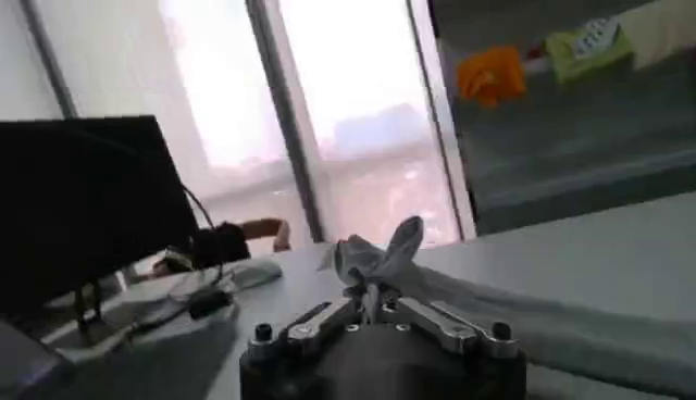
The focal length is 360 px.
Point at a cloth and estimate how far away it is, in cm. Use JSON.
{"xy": [489, 73], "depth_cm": 103.9}
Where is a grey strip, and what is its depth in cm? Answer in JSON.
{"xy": [266, 44], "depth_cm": 175.7}
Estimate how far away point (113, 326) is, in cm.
66.9
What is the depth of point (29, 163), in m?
0.588
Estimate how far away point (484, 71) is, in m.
1.045
